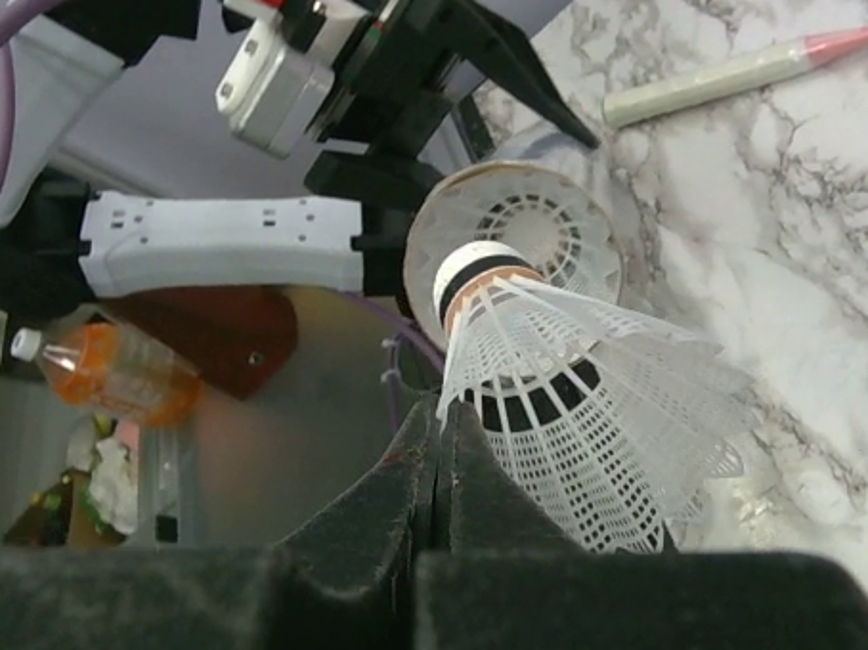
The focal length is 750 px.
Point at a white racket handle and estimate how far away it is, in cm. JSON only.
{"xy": [777, 62], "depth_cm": 53.1}
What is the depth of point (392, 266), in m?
0.552
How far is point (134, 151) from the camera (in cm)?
78.6
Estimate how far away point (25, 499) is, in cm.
208.6
